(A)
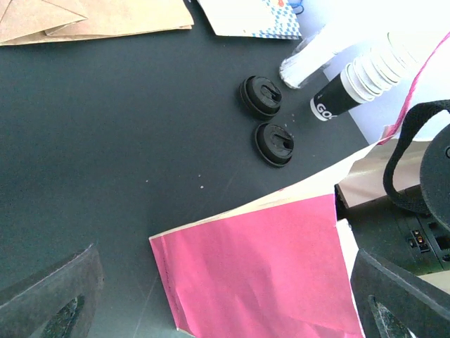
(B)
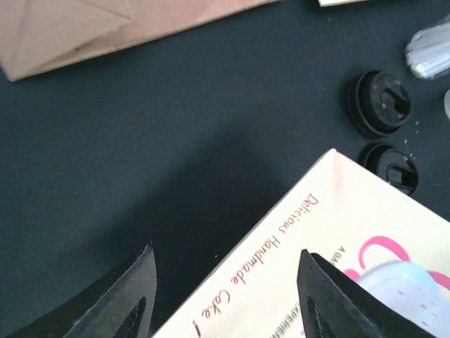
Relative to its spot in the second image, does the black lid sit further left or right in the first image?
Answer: left
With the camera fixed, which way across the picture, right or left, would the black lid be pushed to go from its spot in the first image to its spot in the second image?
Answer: right
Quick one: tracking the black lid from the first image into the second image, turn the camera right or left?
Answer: right
